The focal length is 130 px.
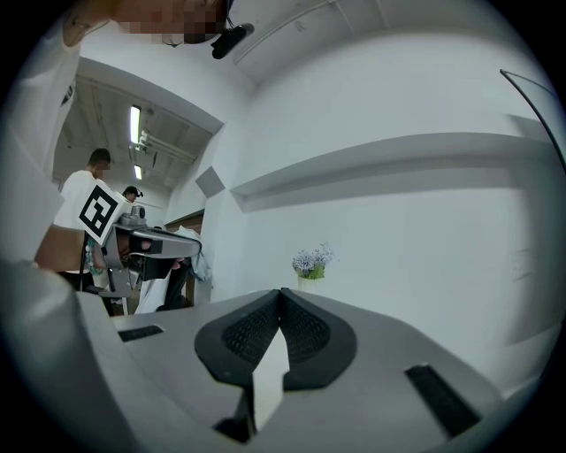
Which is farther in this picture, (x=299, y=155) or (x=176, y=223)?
(x=176, y=223)

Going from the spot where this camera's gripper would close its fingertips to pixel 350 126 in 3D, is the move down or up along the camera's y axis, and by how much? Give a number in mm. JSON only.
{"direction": "up", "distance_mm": 469}

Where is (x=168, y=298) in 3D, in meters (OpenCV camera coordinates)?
(-0.492, 0.323, 0.418)

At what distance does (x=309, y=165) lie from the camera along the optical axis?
0.614m

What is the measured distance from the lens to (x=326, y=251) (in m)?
0.370

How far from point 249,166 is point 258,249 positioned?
58.0 centimetres

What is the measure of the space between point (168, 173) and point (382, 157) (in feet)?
19.390

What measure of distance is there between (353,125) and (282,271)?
81.0 centimetres

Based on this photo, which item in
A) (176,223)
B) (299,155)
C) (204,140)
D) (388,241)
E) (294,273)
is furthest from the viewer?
(176,223)

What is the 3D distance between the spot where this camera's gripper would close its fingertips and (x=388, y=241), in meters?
0.557

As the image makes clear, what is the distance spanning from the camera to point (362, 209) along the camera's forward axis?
54.6 cm

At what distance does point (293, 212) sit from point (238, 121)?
1192 millimetres

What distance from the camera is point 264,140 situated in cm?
82.7

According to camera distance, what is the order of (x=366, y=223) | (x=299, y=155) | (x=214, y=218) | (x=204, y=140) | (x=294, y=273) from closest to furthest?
(x=366, y=223), (x=299, y=155), (x=294, y=273), (x=214, y=218), (x=204, y=140)

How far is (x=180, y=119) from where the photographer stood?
1827mm

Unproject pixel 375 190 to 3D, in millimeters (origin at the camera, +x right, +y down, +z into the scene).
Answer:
(413, -147, 521)

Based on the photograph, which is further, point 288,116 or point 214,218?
point 214,218

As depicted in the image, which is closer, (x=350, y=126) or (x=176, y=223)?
(x=350, y=126)

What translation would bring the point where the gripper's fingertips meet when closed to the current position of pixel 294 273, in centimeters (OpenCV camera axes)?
(6.4, 22.1, 58.8)

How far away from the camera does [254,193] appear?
1.034 metres

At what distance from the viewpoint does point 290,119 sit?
0.710 metres

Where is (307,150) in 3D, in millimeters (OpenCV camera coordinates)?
(113, -344, 581)

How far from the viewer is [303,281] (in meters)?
0.392

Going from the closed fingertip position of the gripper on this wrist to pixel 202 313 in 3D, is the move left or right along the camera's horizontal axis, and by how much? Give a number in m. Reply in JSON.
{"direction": "left", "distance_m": 0.037}

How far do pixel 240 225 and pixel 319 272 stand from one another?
0.846 meters

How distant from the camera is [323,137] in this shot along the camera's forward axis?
1.764 feet

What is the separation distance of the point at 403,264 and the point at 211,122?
1.722 m
